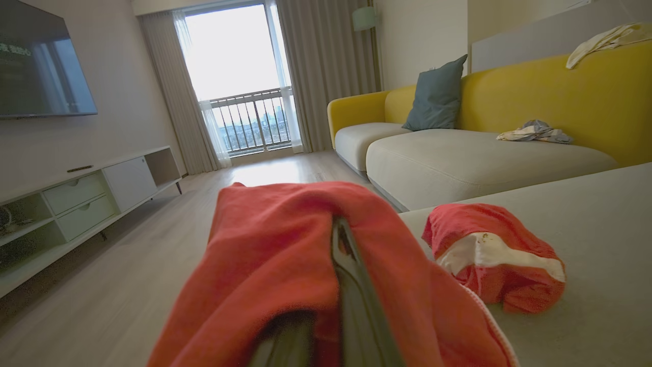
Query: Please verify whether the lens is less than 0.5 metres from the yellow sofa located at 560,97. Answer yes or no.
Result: No.
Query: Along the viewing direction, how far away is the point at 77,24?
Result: 1.95 metres.
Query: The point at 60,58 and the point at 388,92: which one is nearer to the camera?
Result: The point at 60,58.
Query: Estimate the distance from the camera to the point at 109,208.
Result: 1.57 metres.
